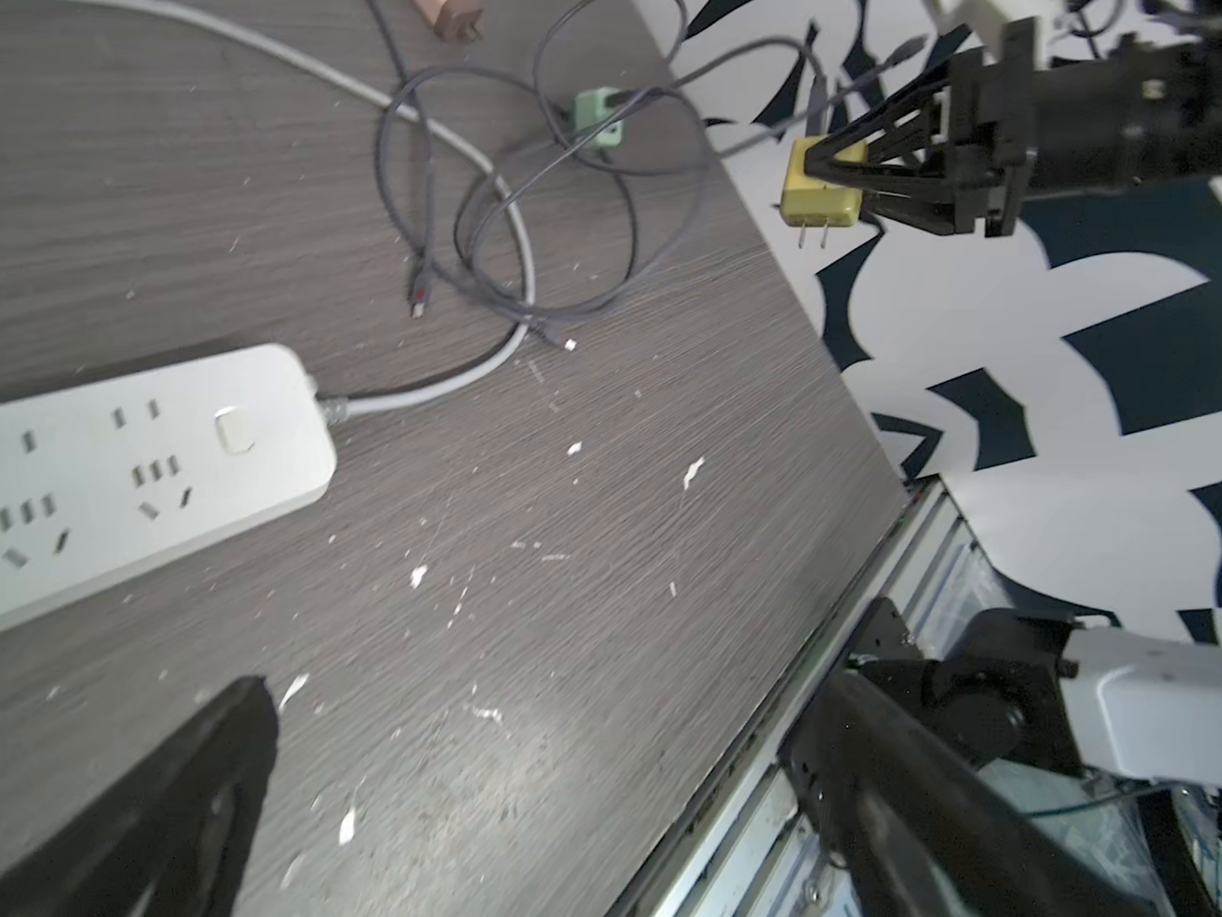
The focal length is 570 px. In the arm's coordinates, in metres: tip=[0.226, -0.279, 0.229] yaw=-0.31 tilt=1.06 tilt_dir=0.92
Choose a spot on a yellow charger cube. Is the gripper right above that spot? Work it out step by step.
Yellow charger cube: at (819, 204)
Spot straight below the gripper: (291, 715)
Offset right in the picture: about 0.218 m
Offset up in the picture: about 0.250 m
Picture right, in the arm's axes = (cos(yaw), sin(yaw)) = (cos(-0.31), sin(-0.31)) = (0.952, -0.305)
Picture up, in the arm's axes = (-sin(yaw), cos(yaw)) = (0.305, 0.952)
Move = offset right * picture right + offset up * picture up = 0.218 * (0.952, -0.305) + 0.250 * (0.305, 0.952) = (0.284, 0.172) m
Target = tip + move = (0.226, -0.279) + (0.284, 0.172) = (0.510, -0.107) m
Distance to move = sqrt(0.284^2 + 0.172^2) = 0.332 m
Lined up (within 0.02 m)? 0.332 >= 0.02, so no
